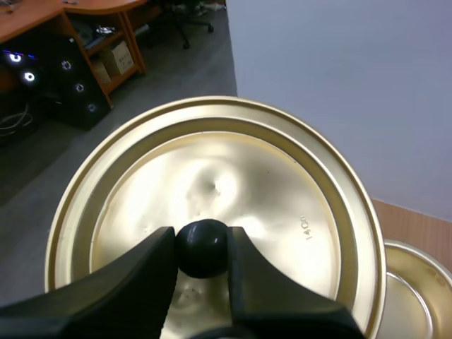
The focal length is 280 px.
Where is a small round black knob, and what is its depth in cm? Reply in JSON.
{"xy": [201, 243], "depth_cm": 12.0}
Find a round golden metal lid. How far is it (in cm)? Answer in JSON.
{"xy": [234, 162], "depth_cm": 15.2}
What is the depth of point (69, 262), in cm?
13.3
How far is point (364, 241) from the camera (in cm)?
12.9
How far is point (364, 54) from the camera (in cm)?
34.7
